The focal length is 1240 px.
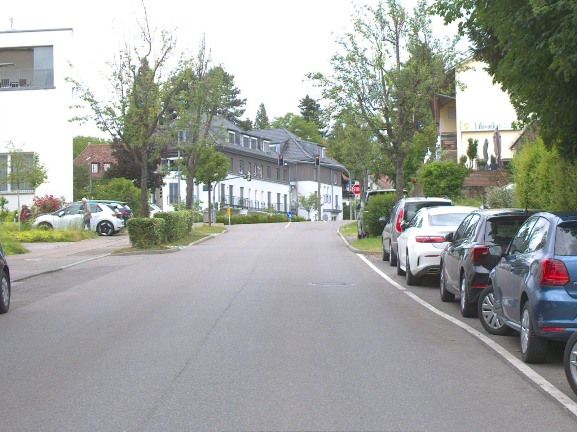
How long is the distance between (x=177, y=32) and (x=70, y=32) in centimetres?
3221

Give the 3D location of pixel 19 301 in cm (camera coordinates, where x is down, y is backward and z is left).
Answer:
(133, -1939, 421)

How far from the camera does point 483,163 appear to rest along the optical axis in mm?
70100

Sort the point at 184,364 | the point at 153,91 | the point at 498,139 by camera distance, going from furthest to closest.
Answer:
the point at 498,139 > the point at 153,91 > the point at 184,364

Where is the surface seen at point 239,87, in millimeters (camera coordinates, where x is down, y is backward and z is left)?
(-5658, -54784, 2157)

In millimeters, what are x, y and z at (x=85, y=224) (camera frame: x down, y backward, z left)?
(331, -51727, 8488)

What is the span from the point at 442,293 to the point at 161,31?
20.8 metres

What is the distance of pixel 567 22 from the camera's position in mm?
16858

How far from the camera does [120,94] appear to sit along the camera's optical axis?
124ft

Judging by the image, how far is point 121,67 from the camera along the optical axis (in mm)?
38581

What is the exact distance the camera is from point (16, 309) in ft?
58.4

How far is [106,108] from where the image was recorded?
3874 centimetres

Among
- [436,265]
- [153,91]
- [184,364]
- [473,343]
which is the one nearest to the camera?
[184,364]

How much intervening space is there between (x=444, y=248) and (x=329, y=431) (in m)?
13.3

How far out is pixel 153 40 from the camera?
38.6 meters

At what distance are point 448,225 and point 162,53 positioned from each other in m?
20.3

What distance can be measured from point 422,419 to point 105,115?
101 ft

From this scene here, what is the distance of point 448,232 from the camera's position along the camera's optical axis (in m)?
21.4

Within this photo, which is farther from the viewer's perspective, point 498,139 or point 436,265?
point 498,139

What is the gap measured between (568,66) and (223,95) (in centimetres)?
3853

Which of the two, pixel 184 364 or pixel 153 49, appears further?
pixel 153 49

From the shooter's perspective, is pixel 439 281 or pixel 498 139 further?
pixel 498 139

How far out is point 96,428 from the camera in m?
8.37
